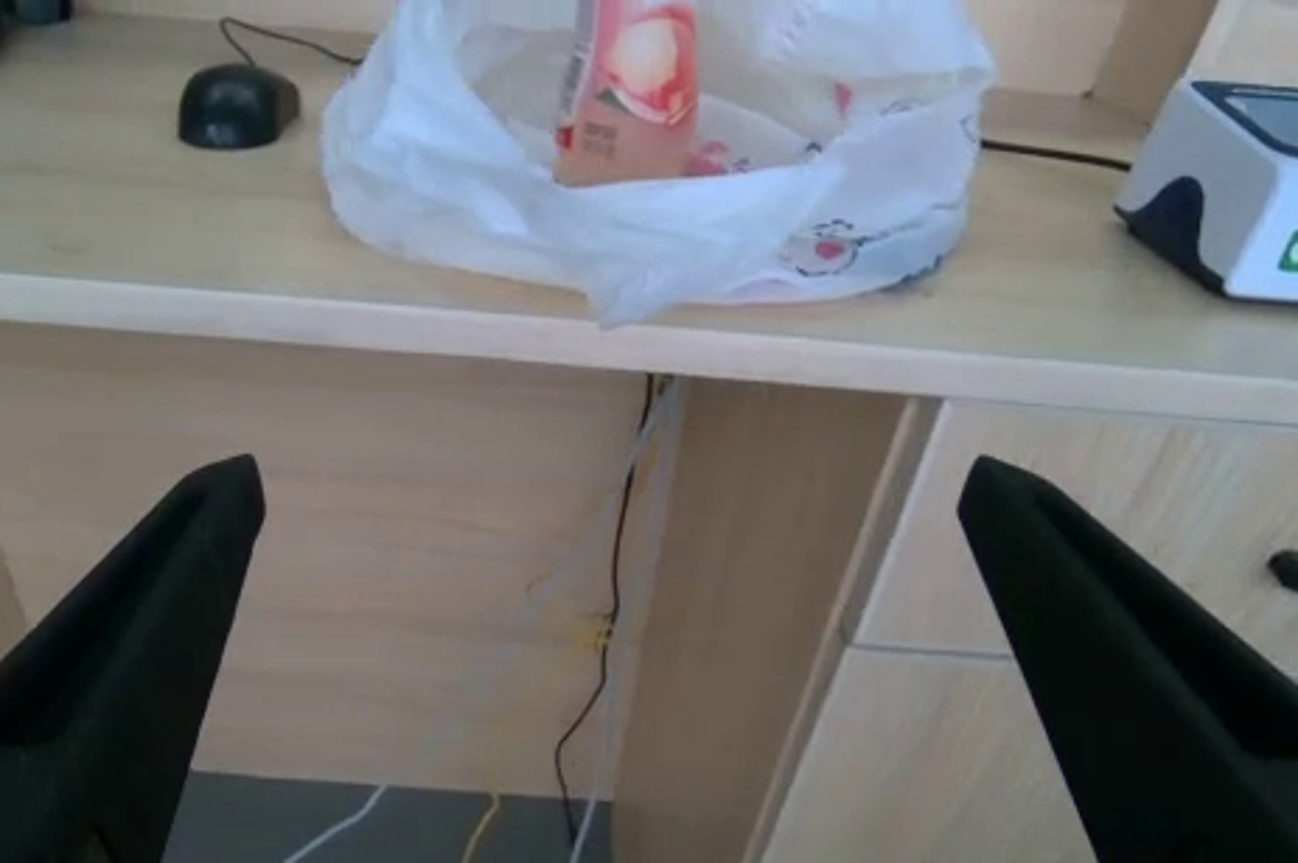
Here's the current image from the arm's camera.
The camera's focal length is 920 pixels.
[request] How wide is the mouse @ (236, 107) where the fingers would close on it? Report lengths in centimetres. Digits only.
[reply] 5.9
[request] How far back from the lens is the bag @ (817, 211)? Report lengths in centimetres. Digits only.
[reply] 30.8
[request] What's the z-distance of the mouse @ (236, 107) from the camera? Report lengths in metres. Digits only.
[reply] 0.457
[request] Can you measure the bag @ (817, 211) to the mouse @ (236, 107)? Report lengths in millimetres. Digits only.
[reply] 307
